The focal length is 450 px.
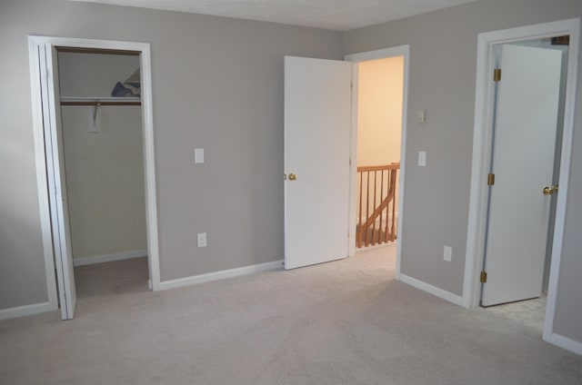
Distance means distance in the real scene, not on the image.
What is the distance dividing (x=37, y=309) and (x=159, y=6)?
250 centimetres

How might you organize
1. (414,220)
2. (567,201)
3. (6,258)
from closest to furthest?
(567,201) < (6,258) < (414,220)

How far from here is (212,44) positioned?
3.84 m

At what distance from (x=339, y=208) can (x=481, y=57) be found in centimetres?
197

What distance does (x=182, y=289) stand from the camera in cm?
390

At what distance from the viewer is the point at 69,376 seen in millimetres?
2588

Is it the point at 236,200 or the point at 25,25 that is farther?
the point at 236,200

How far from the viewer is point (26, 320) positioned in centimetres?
330

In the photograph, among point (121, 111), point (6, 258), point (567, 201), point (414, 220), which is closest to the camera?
point (567, 201)

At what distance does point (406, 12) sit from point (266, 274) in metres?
2.59

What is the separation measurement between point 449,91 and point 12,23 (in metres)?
3.21

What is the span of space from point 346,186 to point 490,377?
2.39m

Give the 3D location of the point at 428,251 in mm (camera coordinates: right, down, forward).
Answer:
(1174, 508, 3826)

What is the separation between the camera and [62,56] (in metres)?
4.29

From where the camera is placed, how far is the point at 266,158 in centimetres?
426

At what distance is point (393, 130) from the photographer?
633cm

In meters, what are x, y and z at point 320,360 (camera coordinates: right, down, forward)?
(0.18, 1.03, 2.75)

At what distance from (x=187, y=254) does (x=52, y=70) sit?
181 cm

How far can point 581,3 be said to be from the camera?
263 centimetres

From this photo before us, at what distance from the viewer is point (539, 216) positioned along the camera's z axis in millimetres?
3553

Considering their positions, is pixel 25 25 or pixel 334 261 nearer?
pixel 25 25

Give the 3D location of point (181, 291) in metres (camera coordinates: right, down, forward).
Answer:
(-0.94, 0.85, 3.86)
